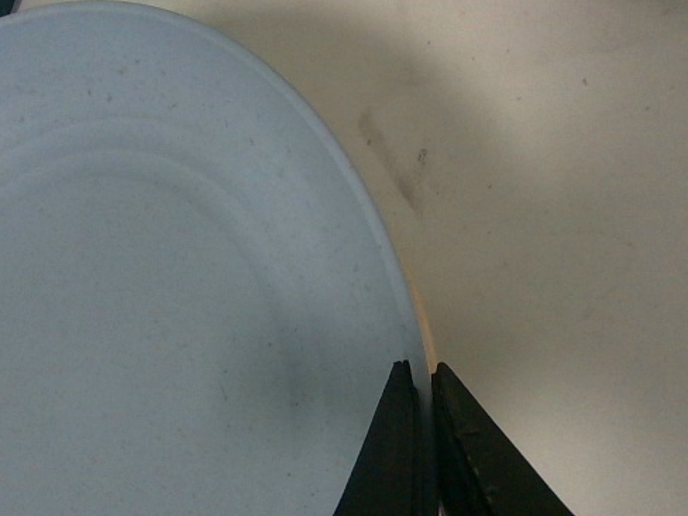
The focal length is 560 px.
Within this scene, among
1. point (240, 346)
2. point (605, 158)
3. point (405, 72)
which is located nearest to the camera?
point (240, 346)

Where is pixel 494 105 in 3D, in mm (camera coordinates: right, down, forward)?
(47, -48, 173)

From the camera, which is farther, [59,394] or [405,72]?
[405,72]

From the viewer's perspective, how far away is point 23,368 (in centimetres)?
15.7

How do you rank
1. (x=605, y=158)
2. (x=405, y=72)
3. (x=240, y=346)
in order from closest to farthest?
(x=240, y=346)
(x=605, y=158)
(x=405, y=72)

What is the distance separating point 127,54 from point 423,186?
93 mm

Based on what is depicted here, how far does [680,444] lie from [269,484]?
103 mm

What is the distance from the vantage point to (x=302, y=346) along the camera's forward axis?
0.13 metres

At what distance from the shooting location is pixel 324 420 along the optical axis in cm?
12.7

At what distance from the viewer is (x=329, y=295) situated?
5.04 inches

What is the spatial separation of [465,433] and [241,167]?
8.9 cm

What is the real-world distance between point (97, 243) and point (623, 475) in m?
0.16

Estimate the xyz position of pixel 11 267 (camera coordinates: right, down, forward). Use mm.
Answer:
(-99, 3, 167)

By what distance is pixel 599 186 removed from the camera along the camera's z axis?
6.18 inches

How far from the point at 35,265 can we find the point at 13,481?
5.9cm

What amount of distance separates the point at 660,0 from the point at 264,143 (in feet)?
0.40

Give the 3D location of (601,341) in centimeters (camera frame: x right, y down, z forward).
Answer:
(7.0, 2.3, 15.2)

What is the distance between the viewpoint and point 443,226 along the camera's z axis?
173 mm

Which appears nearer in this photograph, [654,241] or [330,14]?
[654,241]

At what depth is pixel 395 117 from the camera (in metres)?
0.18

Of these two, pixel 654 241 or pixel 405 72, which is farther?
pixel 405 72

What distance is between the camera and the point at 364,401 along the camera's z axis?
12.1 cm

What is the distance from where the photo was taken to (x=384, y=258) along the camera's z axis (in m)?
0.11
